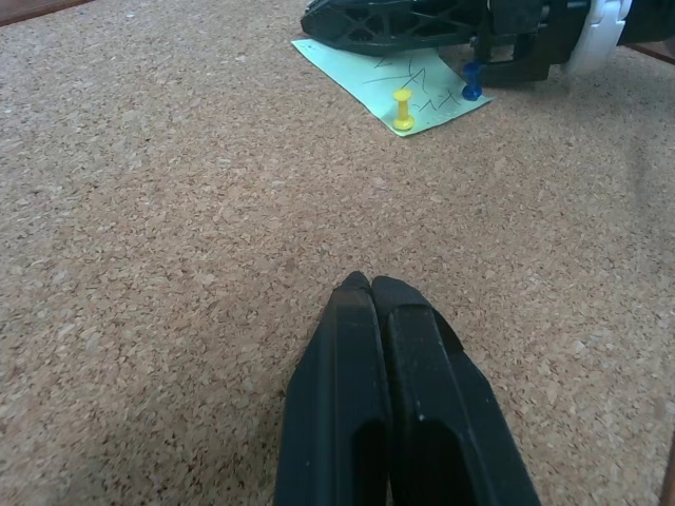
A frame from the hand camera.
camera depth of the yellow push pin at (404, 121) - 14.8cm
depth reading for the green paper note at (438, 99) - 16.4cm
